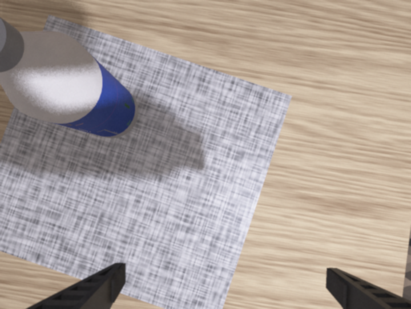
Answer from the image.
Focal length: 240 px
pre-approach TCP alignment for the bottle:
110mm to the left / 109mm up
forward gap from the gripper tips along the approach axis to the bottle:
53mm
